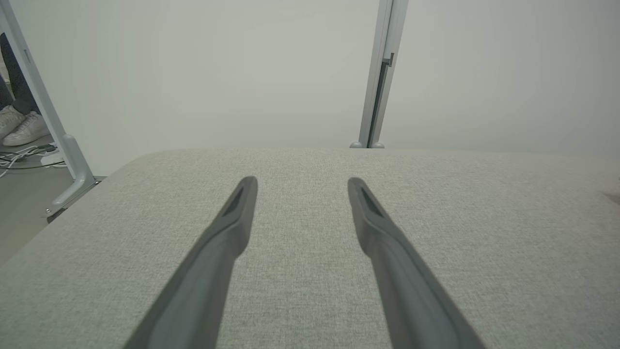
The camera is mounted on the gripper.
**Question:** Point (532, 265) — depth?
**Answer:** Depth: 222mm.

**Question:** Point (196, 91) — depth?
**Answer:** Depth: 692mm.

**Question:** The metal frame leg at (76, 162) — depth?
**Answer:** Depth: 815mm.

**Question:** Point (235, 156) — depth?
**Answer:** Depth: 421mm.

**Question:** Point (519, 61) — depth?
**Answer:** Depth: 615mm.

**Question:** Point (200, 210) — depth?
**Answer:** Depth: 290mm.

